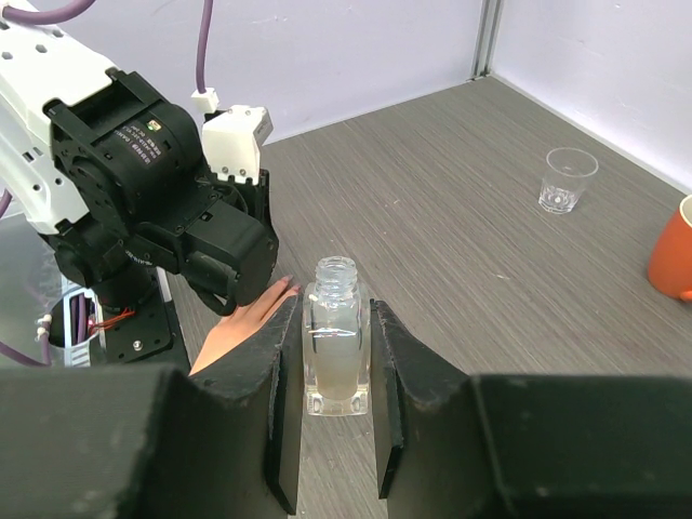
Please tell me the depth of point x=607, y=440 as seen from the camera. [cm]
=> 3.1 centimetres.
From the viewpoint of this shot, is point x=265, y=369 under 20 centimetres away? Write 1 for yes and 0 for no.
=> 1
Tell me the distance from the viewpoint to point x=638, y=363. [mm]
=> 435 millimetres.
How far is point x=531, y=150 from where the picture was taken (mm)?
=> 686 millimetres.
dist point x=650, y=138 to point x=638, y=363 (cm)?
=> 40.7 centimetres.
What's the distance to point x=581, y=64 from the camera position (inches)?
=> 28.1 inches.
